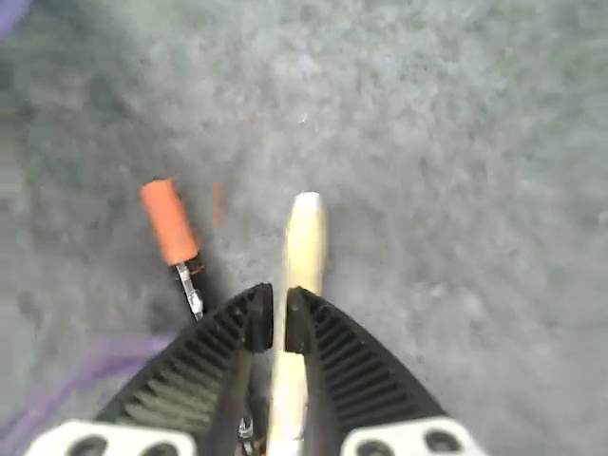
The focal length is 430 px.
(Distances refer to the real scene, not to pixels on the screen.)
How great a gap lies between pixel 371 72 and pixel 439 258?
6.5 centimetres

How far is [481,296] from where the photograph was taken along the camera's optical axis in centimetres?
14.8

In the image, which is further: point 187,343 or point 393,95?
point 393,95

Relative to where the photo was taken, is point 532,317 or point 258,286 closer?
point 258,286

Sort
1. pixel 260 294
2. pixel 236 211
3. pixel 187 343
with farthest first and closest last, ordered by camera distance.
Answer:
pixel 236 211 → pixel 260 294 → pixel 187 343

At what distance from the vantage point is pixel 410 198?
0.142 m

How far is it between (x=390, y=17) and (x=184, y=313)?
11.9 cm

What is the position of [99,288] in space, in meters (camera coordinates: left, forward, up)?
(0.075, 0.151, -0.021)

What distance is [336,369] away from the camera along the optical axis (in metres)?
0.099

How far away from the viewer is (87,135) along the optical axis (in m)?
0.141

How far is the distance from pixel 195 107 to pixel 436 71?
77 millimetres

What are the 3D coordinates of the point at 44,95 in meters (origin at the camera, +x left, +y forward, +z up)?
(0.087, 0.138, 0.043)

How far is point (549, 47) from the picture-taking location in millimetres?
132

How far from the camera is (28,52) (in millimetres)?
136

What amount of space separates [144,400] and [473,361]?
0.114 m

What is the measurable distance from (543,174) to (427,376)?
8.0cm

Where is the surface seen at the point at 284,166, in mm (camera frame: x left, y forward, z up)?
(10, 141, 21)

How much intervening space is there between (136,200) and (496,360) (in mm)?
137

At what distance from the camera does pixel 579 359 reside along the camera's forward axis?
15.2 cm

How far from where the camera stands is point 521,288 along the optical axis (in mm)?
147

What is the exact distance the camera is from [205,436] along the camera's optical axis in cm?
7.7

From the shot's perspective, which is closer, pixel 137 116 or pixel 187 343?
pixel 187 343

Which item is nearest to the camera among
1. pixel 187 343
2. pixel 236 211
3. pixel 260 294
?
pixel 187 343
